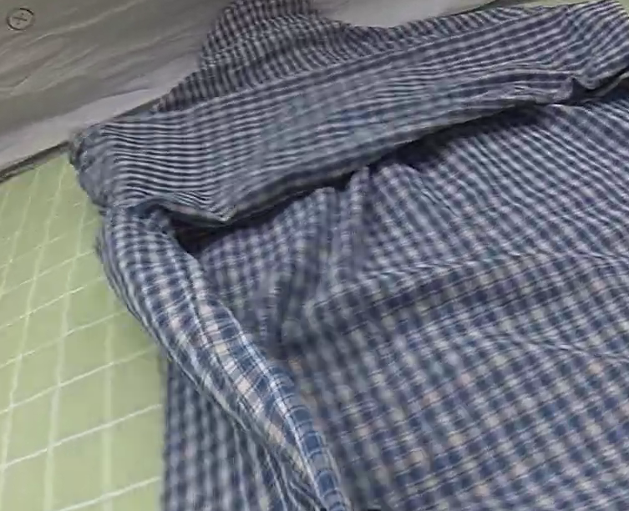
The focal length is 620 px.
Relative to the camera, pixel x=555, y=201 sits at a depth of 13.7 in.
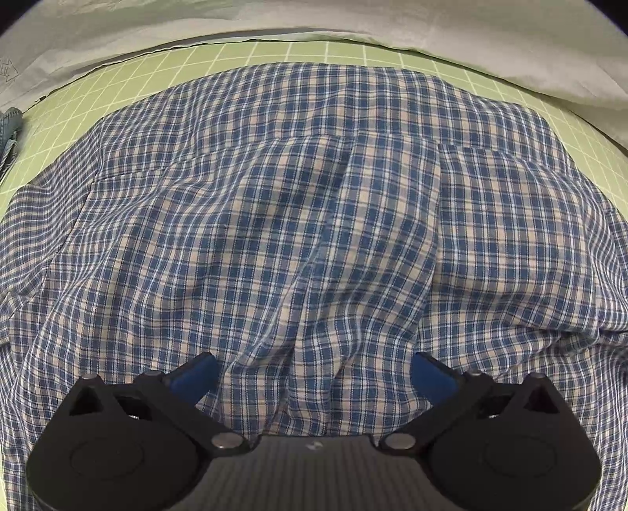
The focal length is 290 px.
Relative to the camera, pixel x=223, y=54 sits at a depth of 9.7 in.
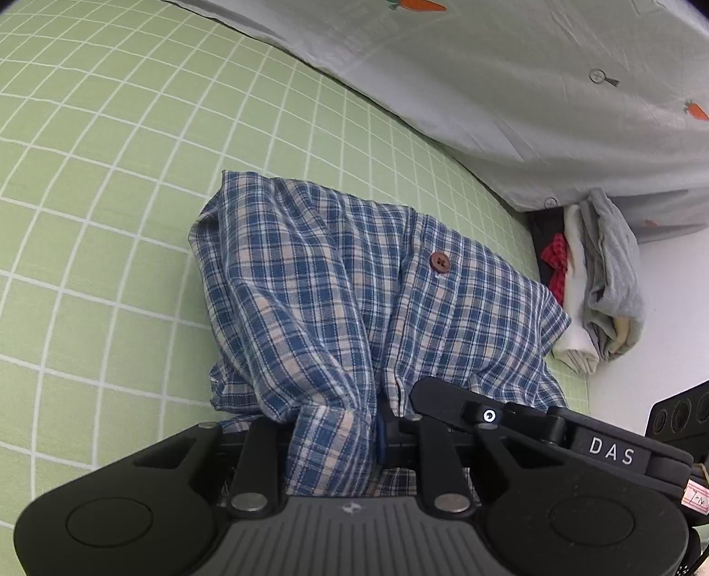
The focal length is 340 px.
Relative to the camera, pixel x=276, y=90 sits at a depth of 12.6 in.
